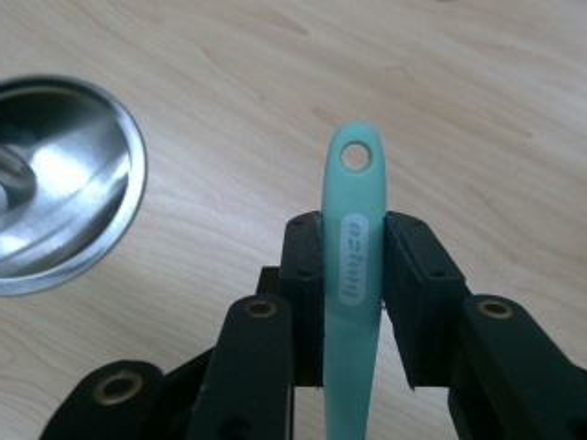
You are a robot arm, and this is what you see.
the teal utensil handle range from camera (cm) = 10
